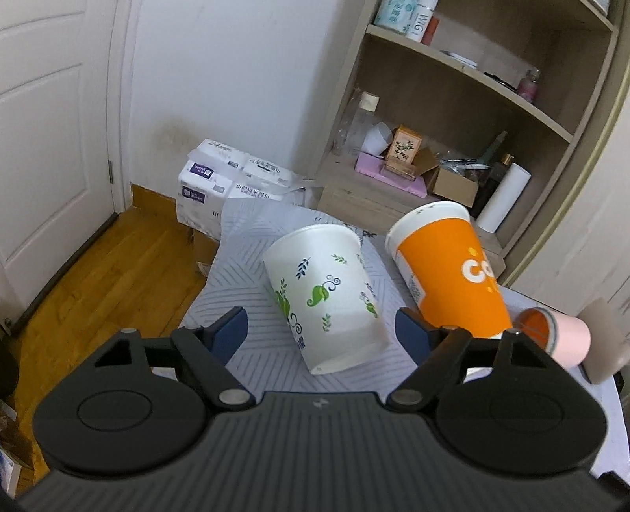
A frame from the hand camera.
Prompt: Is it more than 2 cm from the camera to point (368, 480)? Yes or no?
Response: Yes

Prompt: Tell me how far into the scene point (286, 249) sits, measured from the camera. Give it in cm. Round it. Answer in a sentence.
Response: It's roughly 18 cm from the lens.

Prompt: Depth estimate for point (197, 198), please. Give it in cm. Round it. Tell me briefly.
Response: Roughly 73 cm from the viewpoint.

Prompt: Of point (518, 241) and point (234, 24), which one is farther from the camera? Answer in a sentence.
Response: Point (234, 24) is the farther one.

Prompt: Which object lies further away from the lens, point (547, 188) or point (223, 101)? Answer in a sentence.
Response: That would be point (223, 101).

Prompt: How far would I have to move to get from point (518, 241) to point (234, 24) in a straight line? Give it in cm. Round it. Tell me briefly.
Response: Close to 103 cm.

